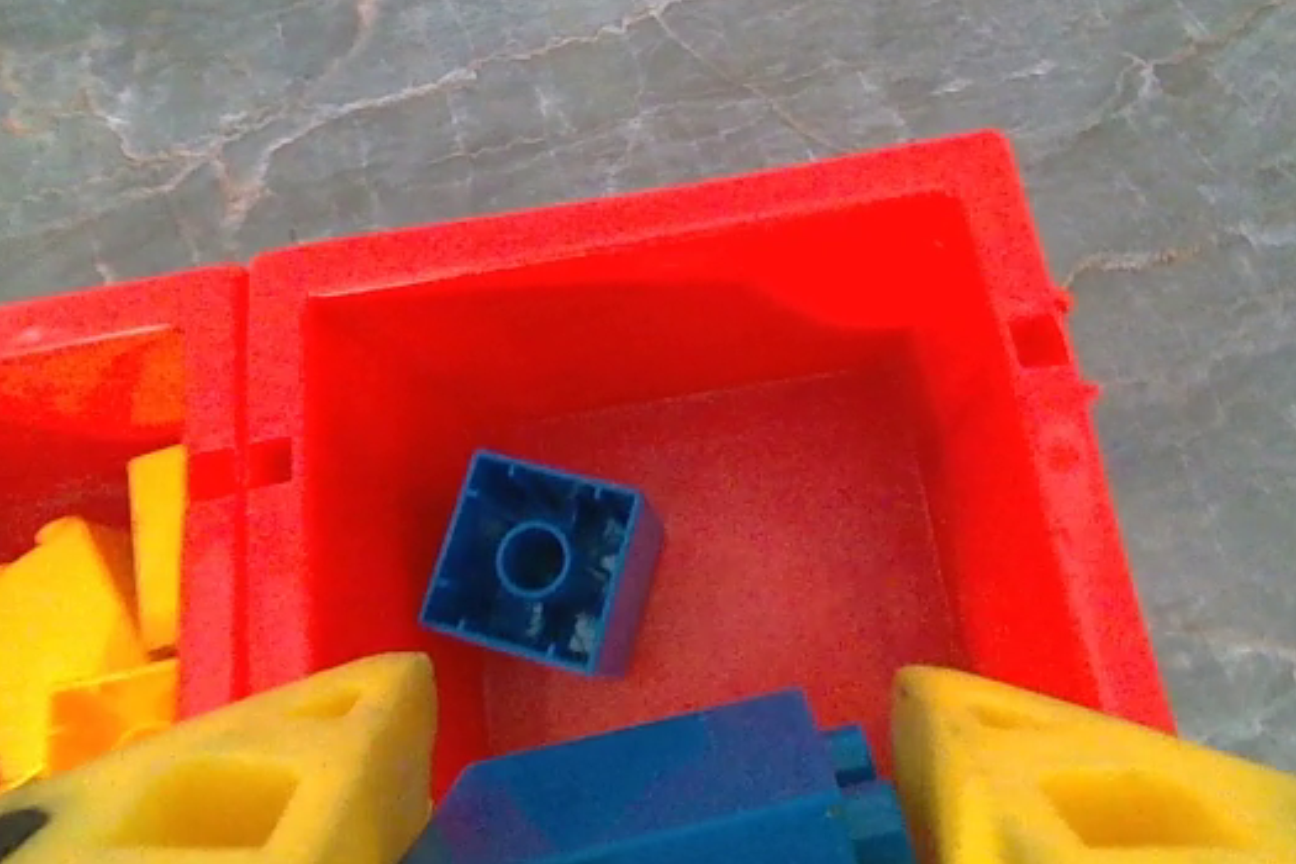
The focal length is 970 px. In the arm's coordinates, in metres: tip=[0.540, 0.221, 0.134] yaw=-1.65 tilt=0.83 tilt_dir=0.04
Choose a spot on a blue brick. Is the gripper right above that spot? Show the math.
Blue brick: at (536, 564)
Going straight down, the gripper lands at: (680, 710)
Error right in the image ≈ -0.036 m
Error up in the image ≈ 0.025 m
Image right, in the arm's axes = (cos(yaw), sin(yaw)) = (cos(-1.65), sin(-1.65)) = (-0.079, -0.997)
Image up, in the arm's axes = (-sin(yaw), cos(yaw)) = (0.997, -0.079)
Move = error right × image right + error up × image up = -0.036 × (-0.079, -0.997) + 0.025 × (0.997, -0.079) = (0.028, 0.034) m
Target = tip + move = (0.540, 0.221) + (0.028, 0.034) = (0.568, 0.255) m
Length of the move = √(0.028² + 0.034²) = 0.044 m
Lined up (within 0.02 m)? 0.044 ≥ 0.02, so no
